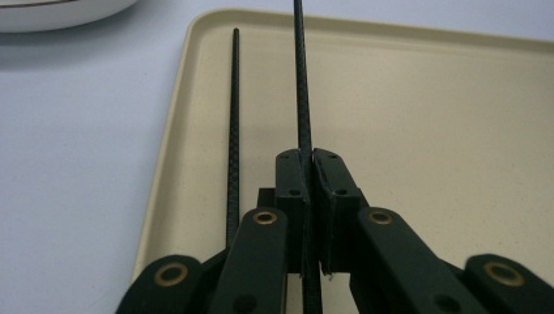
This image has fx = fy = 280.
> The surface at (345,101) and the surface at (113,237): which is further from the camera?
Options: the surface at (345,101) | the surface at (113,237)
the surface at (345,101)
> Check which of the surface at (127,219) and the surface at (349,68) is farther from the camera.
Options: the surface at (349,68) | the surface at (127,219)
the surface at (349,68)
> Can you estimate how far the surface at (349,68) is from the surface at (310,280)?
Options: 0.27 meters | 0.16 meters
0.16 meters
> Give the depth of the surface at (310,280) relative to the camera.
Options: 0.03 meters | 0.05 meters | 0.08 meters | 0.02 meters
0.08 meters
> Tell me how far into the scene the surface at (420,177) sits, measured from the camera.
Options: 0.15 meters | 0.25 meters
0.15 meters
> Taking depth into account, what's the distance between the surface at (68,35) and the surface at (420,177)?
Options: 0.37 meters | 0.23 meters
0.23 meters
